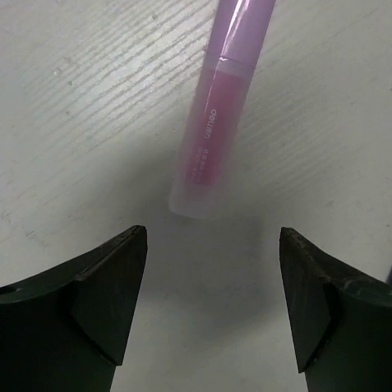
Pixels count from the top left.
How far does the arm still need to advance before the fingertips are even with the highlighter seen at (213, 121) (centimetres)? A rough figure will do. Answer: 4
